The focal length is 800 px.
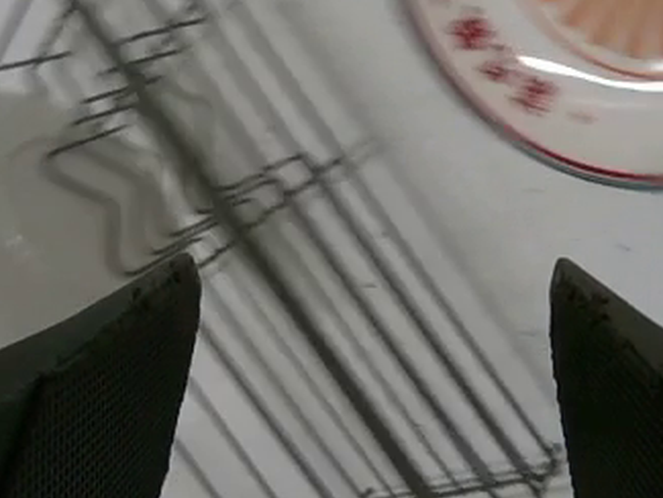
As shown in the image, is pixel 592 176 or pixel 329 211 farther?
pixel 329 211

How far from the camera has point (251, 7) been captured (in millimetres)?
405

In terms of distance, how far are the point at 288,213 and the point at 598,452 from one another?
14.43 inches

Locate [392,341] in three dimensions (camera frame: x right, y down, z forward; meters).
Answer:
(0.036, 0.053, 0.464)

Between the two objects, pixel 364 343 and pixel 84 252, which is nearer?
pixel 84 252

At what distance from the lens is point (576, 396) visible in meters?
0.122

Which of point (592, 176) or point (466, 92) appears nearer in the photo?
point (592, 176)

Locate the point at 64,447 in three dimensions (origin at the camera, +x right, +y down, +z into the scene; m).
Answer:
(-0.030, 0.022, 0.094)

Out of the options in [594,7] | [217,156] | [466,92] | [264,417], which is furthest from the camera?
[264,417]

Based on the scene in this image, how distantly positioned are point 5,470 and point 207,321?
505 millimetres

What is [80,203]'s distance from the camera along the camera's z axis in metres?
0.451

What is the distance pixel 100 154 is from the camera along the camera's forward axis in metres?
0.481

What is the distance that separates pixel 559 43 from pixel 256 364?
0.345 meters

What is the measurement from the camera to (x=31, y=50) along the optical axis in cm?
55.5

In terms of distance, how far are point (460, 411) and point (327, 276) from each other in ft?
0.355

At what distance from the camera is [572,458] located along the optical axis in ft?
0.409

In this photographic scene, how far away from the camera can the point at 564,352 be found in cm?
13.1

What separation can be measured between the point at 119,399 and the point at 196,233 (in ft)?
1.391

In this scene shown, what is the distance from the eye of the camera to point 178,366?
0.140 meters

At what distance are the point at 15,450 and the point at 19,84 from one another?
1.835 ft

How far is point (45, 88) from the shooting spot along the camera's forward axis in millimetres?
567

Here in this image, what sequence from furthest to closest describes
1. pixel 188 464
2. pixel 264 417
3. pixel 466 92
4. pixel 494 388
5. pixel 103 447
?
pixel 188 464, pixel 264 417, pixel 494 388, pixel 466 92, pixel 103 447

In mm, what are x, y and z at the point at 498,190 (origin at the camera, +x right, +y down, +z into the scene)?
(77, -27, 363)
